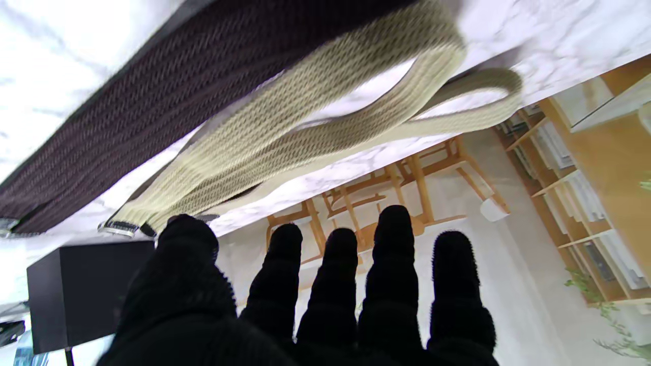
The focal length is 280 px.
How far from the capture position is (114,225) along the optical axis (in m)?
0.357

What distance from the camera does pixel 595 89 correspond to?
1.921 ft

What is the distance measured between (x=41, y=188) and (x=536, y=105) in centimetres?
84.0

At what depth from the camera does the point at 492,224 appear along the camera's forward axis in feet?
1.943

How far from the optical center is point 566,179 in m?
0.571

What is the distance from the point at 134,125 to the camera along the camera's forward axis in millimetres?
180

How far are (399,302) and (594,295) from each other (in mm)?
637

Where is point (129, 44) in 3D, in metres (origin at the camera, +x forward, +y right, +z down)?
(0.135, -0.093, -0.073)

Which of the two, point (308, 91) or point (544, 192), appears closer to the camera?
point (308, 91)

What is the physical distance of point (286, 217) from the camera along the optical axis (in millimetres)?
757

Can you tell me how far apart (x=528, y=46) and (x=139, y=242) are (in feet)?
2.024

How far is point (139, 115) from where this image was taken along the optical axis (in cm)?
17.2

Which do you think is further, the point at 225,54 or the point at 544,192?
the point at 544,192

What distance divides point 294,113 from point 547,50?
0.247 m

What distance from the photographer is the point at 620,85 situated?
0.570 m

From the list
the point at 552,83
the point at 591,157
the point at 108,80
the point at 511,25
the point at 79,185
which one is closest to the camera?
the point at 108,80

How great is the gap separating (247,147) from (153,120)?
0.212 ft

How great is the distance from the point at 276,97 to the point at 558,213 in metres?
0.643

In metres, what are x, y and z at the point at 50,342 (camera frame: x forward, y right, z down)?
(0.407, -0.403, 0.221)

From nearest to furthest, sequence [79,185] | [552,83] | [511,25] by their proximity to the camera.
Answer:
[511,25] → [79,185] → [552,83]

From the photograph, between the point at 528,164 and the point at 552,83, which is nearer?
the point at 552,83

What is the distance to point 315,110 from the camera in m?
0.188

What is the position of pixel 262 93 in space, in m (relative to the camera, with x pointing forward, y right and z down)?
(0.193, -0.040, -0.070)
